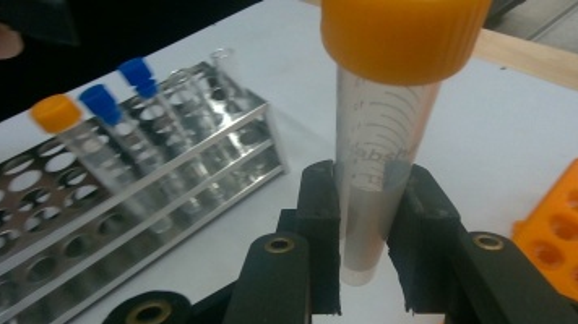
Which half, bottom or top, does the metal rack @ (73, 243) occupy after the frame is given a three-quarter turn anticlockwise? top
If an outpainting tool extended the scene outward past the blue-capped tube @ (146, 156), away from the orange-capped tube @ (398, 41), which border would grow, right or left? left
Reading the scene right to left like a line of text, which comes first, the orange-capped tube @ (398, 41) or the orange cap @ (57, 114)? the orange-capped tube
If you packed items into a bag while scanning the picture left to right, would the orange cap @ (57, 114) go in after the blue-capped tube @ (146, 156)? no
